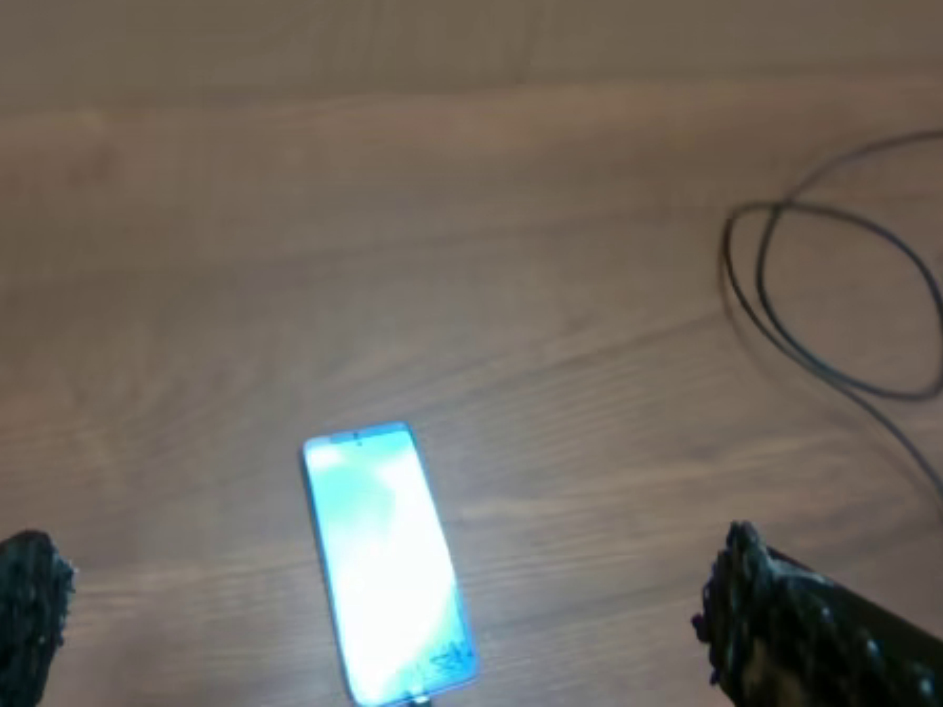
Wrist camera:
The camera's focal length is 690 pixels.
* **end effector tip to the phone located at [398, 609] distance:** 33.9 cm.
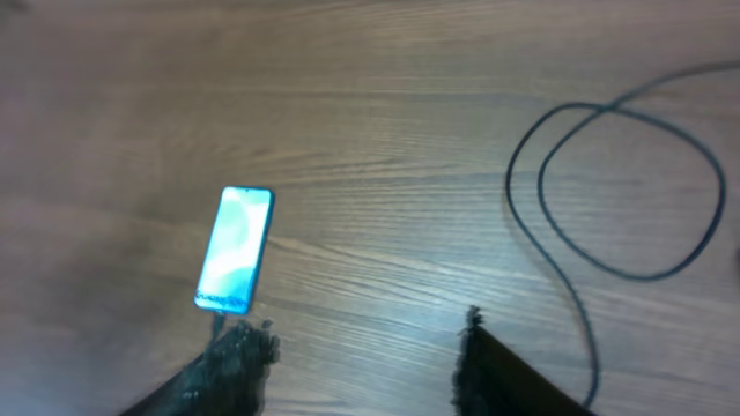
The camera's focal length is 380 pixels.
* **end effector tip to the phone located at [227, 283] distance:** 41.1 cm.
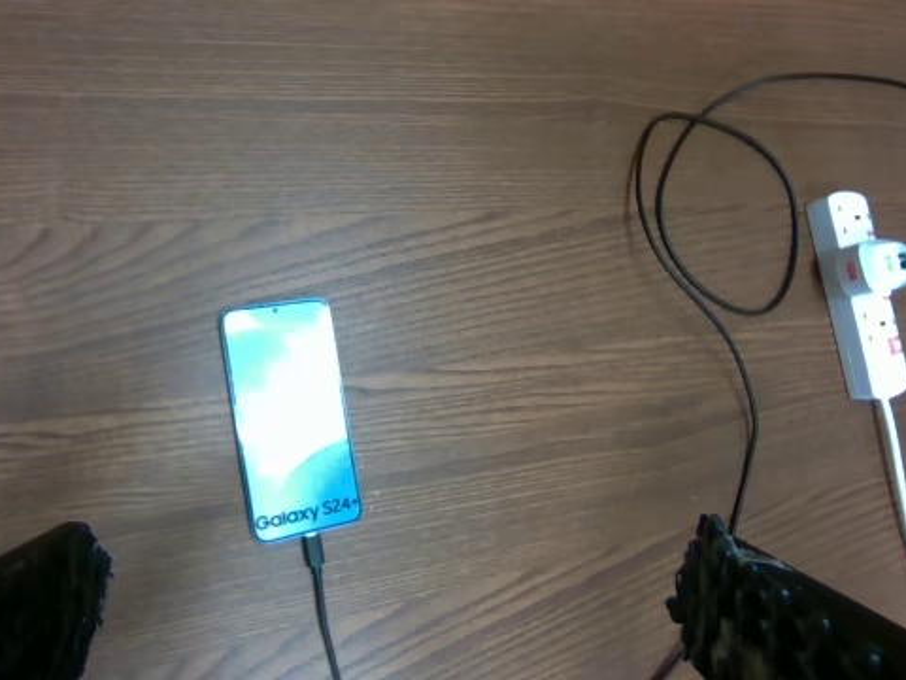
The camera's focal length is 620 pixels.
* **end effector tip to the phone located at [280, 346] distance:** 34.0 cm.
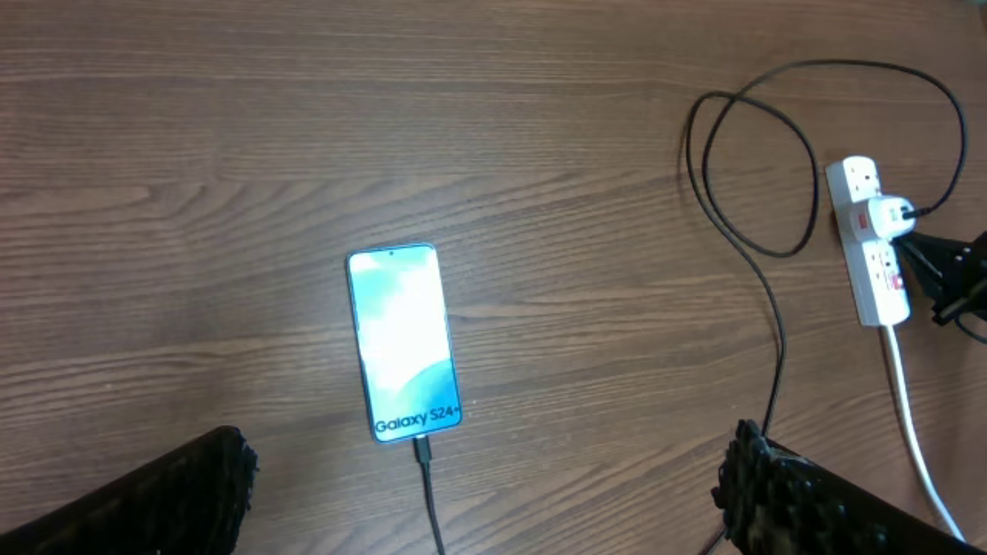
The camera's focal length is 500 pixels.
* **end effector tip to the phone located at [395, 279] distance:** 34.0 cm.
